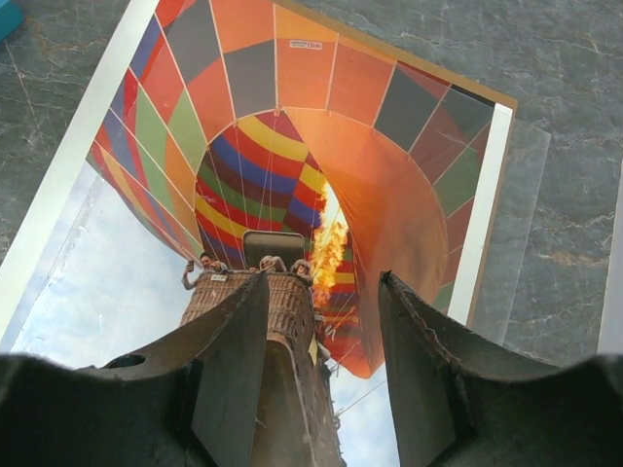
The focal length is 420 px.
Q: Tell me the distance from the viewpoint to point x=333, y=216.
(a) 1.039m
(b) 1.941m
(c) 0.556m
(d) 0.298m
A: (d) 0.298m
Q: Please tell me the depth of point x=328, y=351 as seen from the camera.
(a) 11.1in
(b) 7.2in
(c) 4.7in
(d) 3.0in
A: (a) 11.1in
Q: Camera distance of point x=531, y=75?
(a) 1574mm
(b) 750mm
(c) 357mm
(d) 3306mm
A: (c) 357mm
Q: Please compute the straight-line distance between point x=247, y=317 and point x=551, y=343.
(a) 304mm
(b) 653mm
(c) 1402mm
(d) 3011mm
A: (a) 304mm
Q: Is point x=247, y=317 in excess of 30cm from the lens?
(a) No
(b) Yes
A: (a) No
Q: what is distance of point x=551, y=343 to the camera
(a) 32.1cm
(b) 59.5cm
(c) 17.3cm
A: (a) 32.1cm
